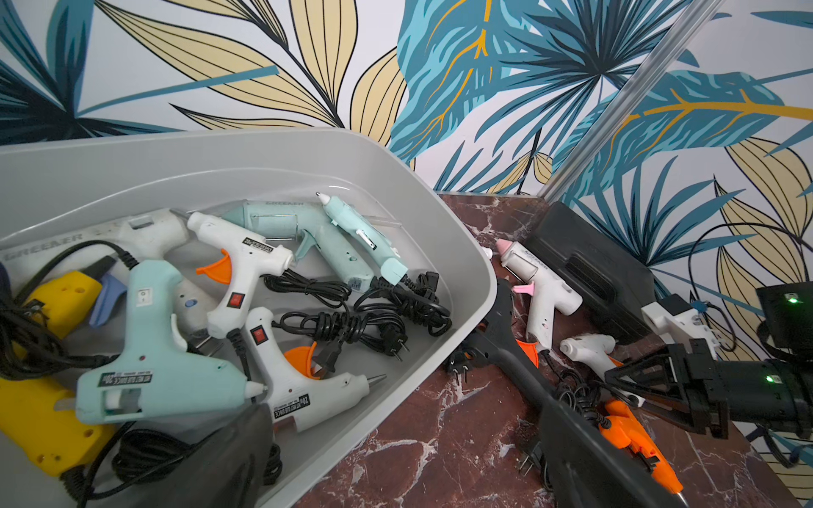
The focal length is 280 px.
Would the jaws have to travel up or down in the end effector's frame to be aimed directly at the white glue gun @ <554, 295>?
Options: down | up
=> down
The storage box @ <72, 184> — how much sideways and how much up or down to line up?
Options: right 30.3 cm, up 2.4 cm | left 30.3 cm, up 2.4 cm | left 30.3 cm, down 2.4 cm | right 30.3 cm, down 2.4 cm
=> left 30.3 cm, up 2.4 cm
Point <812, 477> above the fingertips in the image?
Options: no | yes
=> no
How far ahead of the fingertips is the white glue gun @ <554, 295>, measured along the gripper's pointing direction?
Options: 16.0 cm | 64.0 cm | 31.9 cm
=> 31.9 cm
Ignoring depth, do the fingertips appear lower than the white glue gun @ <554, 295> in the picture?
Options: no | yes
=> yes
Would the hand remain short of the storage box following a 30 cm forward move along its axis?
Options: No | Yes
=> No
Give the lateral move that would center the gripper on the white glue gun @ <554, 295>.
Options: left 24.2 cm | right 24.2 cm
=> right 24.2 cm
